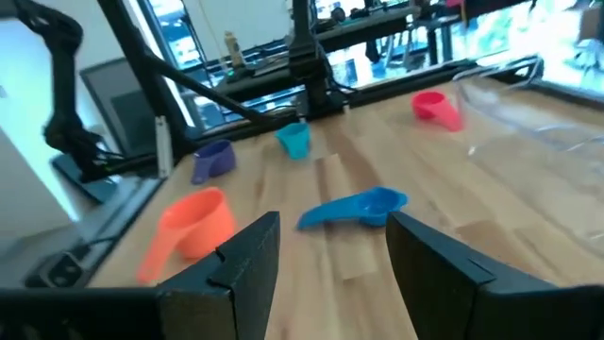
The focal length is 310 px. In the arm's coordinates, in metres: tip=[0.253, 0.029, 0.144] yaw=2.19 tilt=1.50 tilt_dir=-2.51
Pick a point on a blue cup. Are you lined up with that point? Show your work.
Blue cup: at (294, 145)
Going straight down, the gripper lands: below the picture
Offset right in the picture ≈ -0.068 m
Offset up in the picture ≈ 0.425 m
Picture right, in the arm's axes = (cos(yaw), sin(yaw)) = (cos(2.19), sin(2.19)) = (-0.580, 0.814)
Picture up, in the arm's axes = (-sin(yaw), cos(yaw)) = (-0.814, -0.580)
Move = offset right × picture right + offset up × picture up = -0.068 × (-0.580, 0.814) + 0.425 × (-0.814, -0.580) = (-0.307, -0.302) m
Target = tip + move = (0.253, 0.029) + (-0.307, -0.302) = (-0.054, -0.273) m
Distance to move = √((-0.307)² + (-0.302)²) = 0.431 m
Lined up (within 0.02 m)? 0.431 ≥ 0.02, so no
